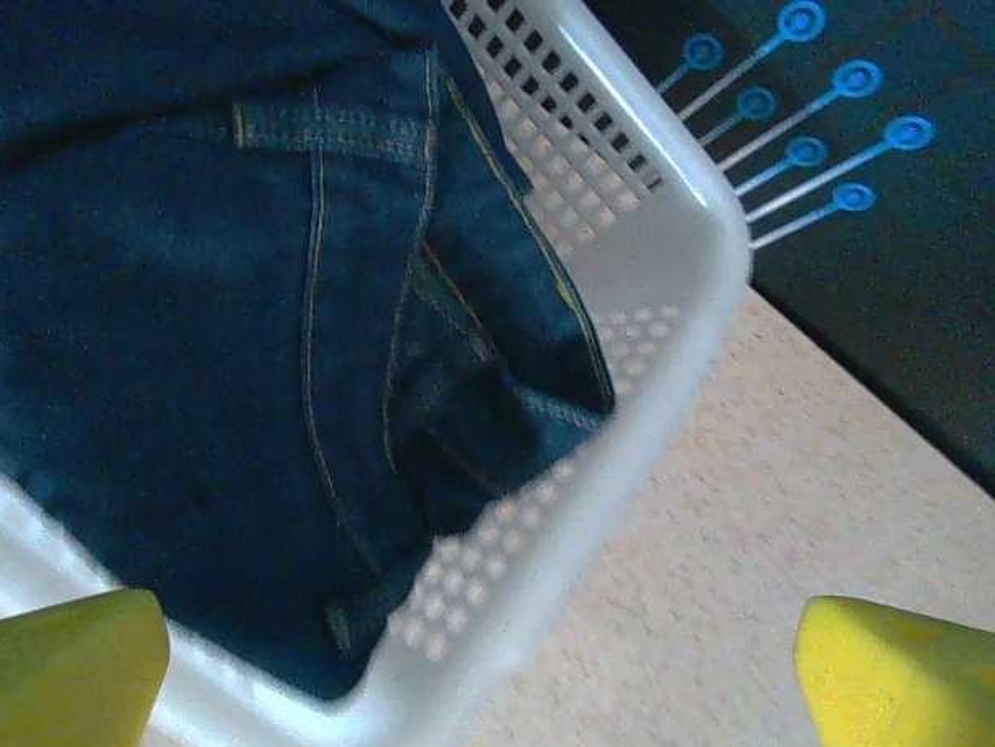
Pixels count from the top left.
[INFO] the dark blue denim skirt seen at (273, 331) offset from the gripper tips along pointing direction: 11 centimeters
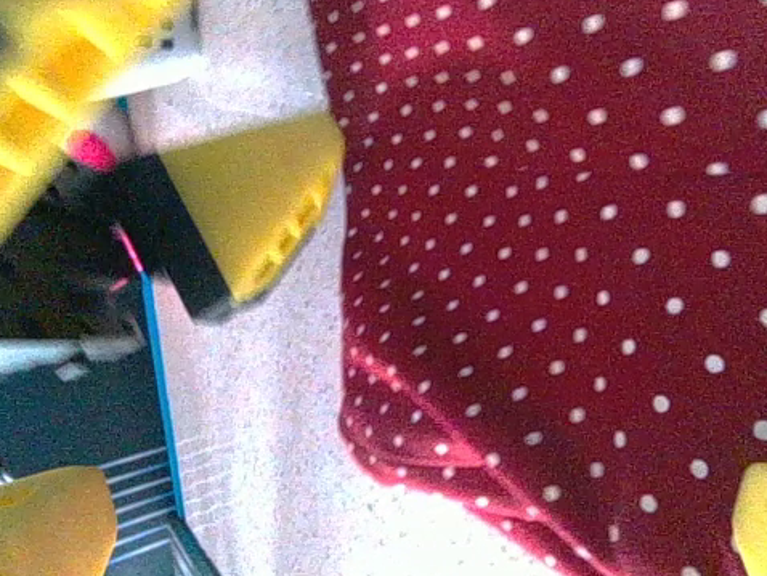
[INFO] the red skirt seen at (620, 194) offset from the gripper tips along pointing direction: 7 centimeters
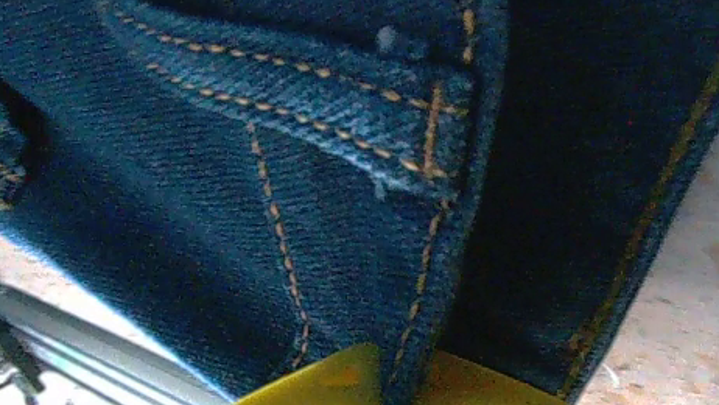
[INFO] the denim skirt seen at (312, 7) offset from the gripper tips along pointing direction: 2 centimeters
